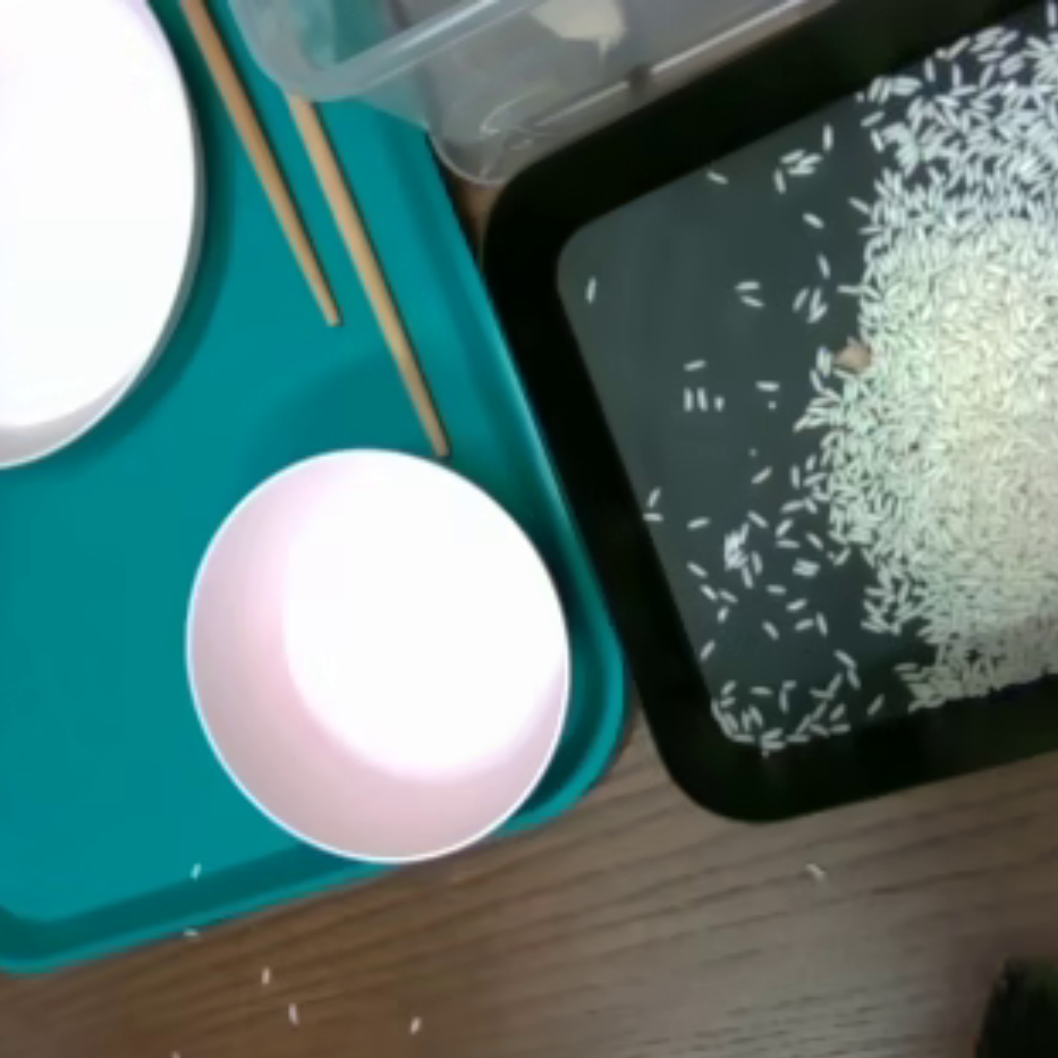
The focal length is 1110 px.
Hey, how wide's the white bowl seen at 379,658 (millimeters)?
123
